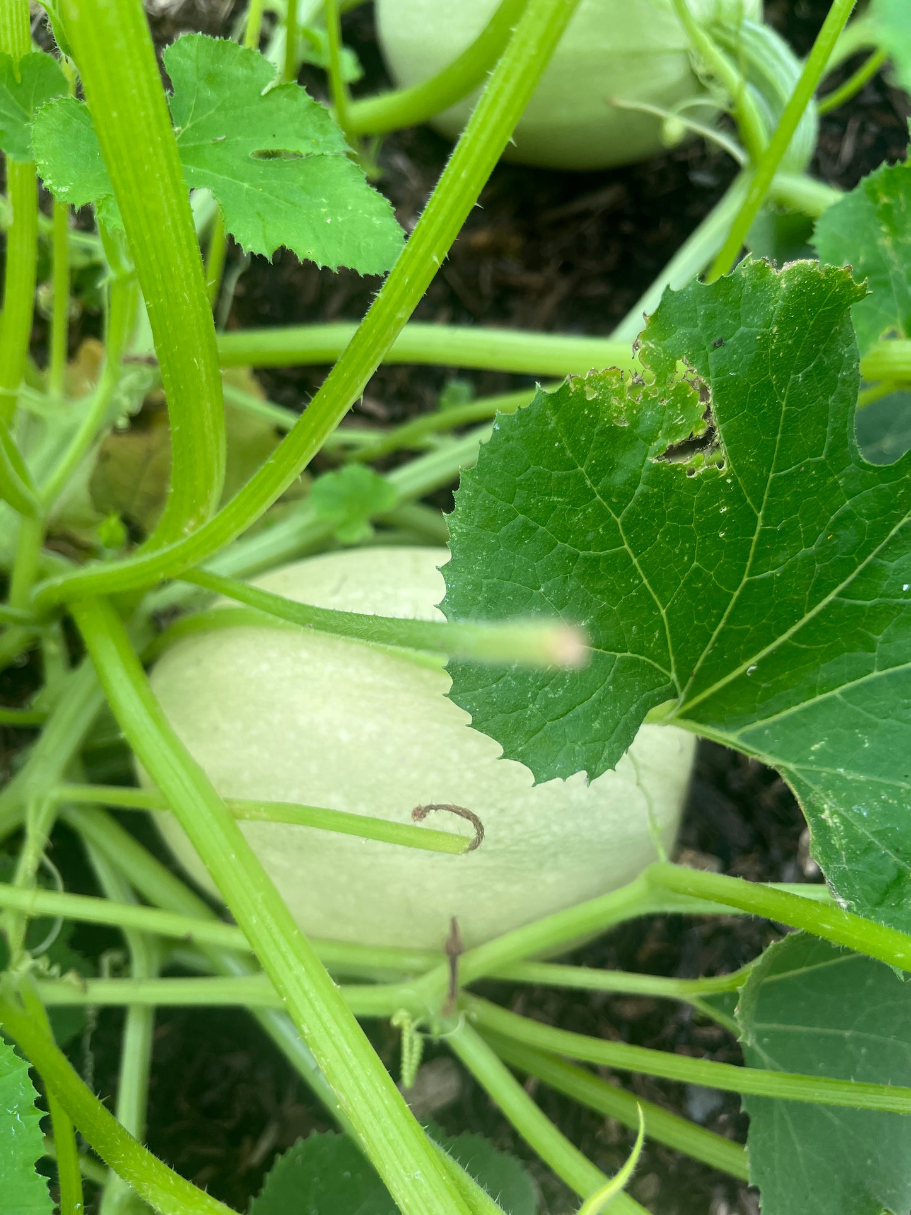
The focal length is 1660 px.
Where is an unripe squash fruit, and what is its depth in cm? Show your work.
Position in the image: (396, 769)
Endpoints: (163, 656), (629, 879)
Apparent span = √((629 − 163)² + (879 − 656)²) = 517 px
True span ≈ 17.1 cm
Depth = focal length × true span ÷ apparent span = 1660 × 17.1 ÷ 517 = 54.9 cm
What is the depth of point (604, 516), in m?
0.440
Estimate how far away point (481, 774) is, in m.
0.541
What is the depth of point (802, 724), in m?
0.460
